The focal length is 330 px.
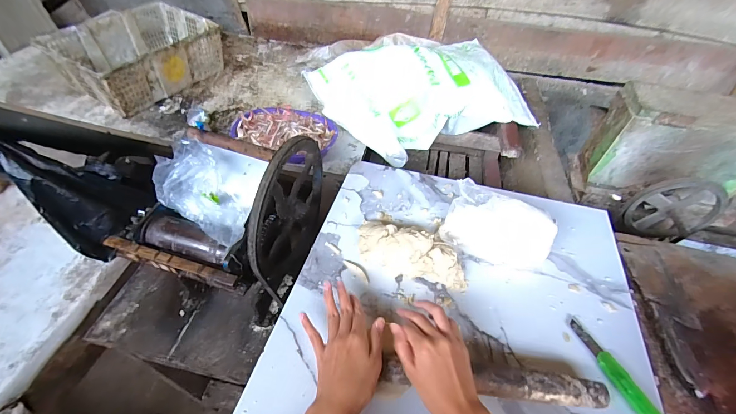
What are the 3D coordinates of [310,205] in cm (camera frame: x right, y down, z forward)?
(-12.1, -0.3, 70.7)

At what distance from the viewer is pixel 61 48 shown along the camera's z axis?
1.10m

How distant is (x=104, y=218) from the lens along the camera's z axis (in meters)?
0.73

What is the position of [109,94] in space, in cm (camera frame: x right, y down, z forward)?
(-77.3, -33.5, 100.0)

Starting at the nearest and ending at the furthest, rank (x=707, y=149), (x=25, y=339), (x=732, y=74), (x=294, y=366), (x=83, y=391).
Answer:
(x=294, y=366)
(x=25, y=339)
(x=707, y=149)
(x=83, y=391)
(x=732, y=74)

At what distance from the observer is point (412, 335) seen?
0.39 meters

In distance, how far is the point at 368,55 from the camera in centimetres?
105.1

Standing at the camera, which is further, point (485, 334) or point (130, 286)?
point (130, 286)

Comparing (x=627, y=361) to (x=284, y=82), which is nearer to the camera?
(x=627, y=361)

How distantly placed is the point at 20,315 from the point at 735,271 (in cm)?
133.2

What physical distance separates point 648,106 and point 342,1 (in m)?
1.19

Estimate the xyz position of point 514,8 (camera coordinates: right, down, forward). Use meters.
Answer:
(0.582, -0.791, 1.333)

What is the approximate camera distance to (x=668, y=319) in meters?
0.48

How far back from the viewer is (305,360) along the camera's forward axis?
0.43 m

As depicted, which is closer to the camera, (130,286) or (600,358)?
(600,358)

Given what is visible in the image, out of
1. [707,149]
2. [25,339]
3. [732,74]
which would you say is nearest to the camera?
[25,339]

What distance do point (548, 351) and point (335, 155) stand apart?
0.76 m

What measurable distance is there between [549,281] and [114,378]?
1.29m

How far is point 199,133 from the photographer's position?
573 millimetres

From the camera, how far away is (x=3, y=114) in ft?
3.87

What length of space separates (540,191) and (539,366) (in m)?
0.70

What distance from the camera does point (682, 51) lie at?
1358mm

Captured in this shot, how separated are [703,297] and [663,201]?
1.256 feet
